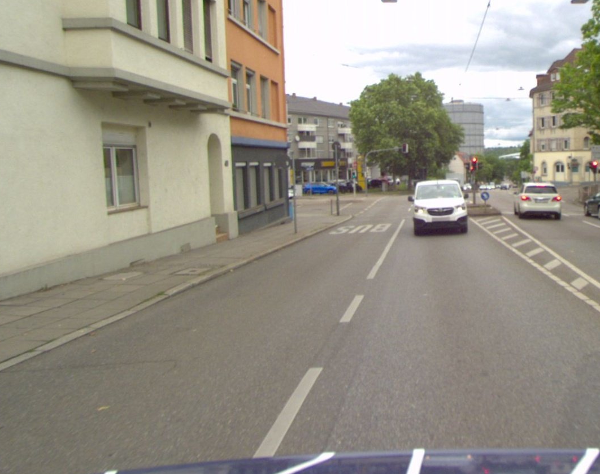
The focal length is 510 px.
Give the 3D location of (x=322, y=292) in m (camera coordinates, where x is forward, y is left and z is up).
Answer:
(9.00, -0.49, -0.93)

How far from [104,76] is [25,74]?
114cm

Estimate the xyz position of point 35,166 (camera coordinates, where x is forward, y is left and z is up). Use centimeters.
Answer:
(967, 414, 121)

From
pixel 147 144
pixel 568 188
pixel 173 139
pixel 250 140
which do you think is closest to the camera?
pixel 147 144

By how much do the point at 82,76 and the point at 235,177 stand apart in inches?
351

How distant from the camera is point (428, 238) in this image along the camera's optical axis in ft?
52.2

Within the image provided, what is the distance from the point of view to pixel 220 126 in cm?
1708

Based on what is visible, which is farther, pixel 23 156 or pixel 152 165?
pixel 152 165

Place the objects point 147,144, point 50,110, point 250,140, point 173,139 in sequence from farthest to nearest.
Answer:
point 250,140, point 173,139, point 147,144, point 50,110

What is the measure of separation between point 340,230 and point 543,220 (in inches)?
335

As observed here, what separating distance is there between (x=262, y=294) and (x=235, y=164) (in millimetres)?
10042

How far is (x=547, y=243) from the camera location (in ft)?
42.3

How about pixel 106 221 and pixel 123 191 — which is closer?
pixel 106 221

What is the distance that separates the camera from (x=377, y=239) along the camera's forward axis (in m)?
16.9

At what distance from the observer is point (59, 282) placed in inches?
397

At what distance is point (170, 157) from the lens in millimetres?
13979

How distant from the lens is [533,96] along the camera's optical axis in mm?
71068

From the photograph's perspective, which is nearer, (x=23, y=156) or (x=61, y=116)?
(x=23, y=156)

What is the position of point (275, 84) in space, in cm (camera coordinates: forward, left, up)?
(2362, 86, 691)

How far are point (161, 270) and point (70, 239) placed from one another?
2031mm

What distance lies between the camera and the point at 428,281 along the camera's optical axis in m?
8.99

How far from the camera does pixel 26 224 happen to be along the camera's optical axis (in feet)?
31.4

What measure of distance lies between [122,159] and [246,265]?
373 cm
